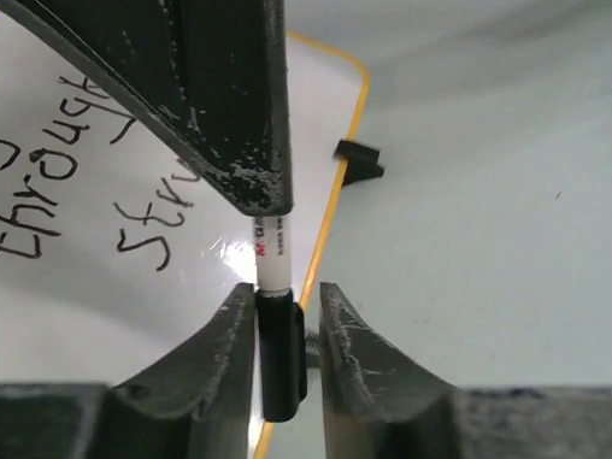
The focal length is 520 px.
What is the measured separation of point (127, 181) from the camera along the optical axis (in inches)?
12.91

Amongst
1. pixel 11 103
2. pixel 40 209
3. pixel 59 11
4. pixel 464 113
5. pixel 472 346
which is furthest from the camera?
pixel 464 113

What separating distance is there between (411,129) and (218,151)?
1.003 ft

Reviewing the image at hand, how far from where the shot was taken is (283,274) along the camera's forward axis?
13.8cm

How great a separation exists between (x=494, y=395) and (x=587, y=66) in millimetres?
377

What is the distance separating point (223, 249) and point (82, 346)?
9.7 cm

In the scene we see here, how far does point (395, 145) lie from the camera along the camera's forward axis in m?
0.40

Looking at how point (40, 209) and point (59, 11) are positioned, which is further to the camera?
point (40, 209)

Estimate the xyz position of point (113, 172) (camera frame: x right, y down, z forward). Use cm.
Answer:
(-12.3, -3.6, 32.9)

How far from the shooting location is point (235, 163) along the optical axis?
4.80 inches

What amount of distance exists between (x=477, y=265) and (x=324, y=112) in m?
0.17

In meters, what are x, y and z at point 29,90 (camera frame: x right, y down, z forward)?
(-0.185, -0.093, 0.341)

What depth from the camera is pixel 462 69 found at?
1.360 ft

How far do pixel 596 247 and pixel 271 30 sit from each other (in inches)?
9.05

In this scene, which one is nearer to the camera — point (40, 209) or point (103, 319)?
point (103, 319)

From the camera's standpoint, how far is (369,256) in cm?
34.7

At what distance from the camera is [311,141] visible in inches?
15.13

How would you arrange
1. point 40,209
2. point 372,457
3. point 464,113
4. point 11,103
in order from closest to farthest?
point 372,457 < point 40,209 < point 11,103 < point 464,113

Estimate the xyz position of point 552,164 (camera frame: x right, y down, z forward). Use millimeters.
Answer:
(149, -39, 315)

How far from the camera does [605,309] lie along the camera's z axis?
0.815ft

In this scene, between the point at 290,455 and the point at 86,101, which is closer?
the point at 290,455

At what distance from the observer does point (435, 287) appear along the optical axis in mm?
306

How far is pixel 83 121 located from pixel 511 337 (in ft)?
0.96
